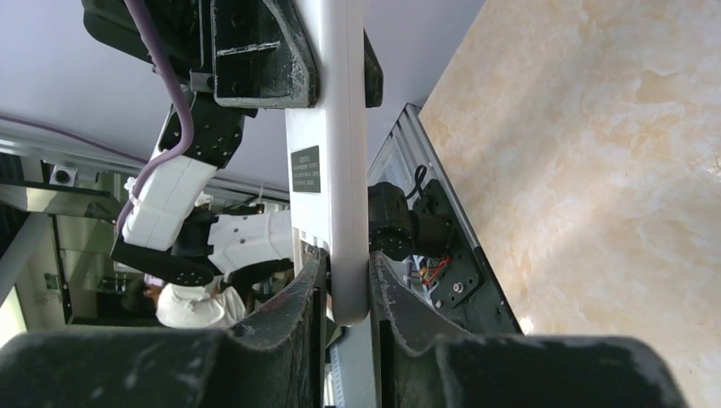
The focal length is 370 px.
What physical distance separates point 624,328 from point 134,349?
1.226ft

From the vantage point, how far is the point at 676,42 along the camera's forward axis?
30.6 centimetres

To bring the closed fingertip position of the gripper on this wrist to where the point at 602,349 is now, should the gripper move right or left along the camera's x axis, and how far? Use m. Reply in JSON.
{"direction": "right", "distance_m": 0.026}

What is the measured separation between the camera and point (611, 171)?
0.34 meters

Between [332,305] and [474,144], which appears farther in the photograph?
[474,144]

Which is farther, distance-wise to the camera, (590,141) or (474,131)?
(474,131)

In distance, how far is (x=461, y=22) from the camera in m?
0.63

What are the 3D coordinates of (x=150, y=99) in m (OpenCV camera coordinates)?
(-0.367, -0.187, 0.635)

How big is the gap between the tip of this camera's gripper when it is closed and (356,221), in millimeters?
26

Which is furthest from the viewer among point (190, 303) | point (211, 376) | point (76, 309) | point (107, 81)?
point (76, 309)

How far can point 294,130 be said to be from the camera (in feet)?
0.50

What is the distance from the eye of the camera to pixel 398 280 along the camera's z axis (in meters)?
0.11

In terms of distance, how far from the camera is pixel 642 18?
33.6 cm

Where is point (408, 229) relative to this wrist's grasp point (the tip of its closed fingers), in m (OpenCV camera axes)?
(0.063, 0.007, 0.307)

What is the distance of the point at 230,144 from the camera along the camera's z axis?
1.007 ft

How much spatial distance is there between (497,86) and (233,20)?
41.9 cm

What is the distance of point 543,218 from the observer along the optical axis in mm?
395

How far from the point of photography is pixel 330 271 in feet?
0.43

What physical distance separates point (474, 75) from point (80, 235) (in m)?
4.66

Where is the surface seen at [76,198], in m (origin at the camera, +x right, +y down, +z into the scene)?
(-0.523, -0.015, 0.669)

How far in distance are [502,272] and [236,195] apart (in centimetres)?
58.3

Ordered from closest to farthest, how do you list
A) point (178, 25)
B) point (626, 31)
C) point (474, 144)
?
point (178, 25) < point (626, 31) < point (474, 144)

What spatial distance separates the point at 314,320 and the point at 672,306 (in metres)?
0.32

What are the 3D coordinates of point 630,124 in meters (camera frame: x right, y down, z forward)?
(0.244, -0.074, 0.328)

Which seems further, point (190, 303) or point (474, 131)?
point (190, 303)

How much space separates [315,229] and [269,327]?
6.8cm

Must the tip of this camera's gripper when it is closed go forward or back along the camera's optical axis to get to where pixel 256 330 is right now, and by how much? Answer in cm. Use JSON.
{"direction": "back", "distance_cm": 7.7}
